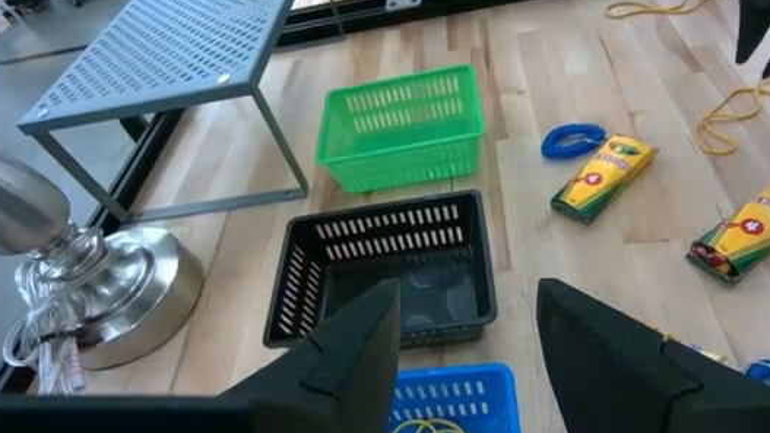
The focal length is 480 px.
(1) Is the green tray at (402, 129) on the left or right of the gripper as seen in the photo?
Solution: left
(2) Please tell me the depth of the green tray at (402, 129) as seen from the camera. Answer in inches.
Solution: roughly 19.9 inches
